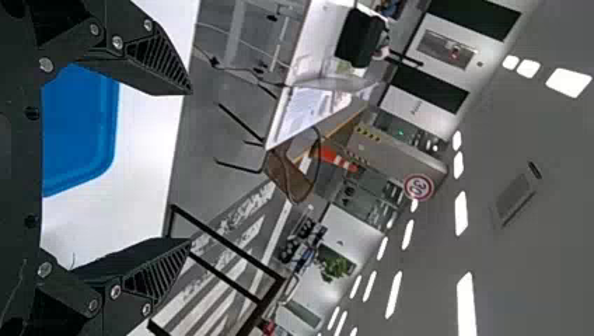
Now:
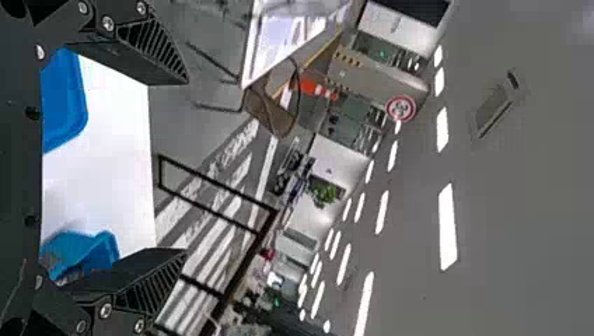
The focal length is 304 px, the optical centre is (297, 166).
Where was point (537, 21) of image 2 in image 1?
[556, 117]
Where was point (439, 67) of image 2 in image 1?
[457, 151]
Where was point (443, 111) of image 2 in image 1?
[462, 194]
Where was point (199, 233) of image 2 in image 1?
[198, 292]
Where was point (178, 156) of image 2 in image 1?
[191, 209]
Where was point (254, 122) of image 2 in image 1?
[270, 184]
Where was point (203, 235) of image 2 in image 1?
[202, 295]
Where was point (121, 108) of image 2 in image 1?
[147, 155]
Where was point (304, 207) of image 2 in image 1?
[310, 279]
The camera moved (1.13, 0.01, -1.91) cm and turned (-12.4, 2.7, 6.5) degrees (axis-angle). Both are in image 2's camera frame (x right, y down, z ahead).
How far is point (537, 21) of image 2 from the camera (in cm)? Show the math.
Match in image 1: (556, 117)
Lens distortion: small
Without the rotation = (556, 117) rotated by (12.4, -2.7, -6.5) degrees = (538, 19)
Disparity in y = 19 − 21 = -2 px, too small to triangulate
Depth ≈ 372.9 cm
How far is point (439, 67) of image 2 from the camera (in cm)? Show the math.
Match in image 1: (457, 151)
Lens distortion: small
Without the rotation = (457, 151) rotated by (12.4, -2.7, -6.5) degrees = (439, 67)
Disparity in x = 439 − 439 = 0 px, too small to triangulate
Depth ≈ 771.5 cm
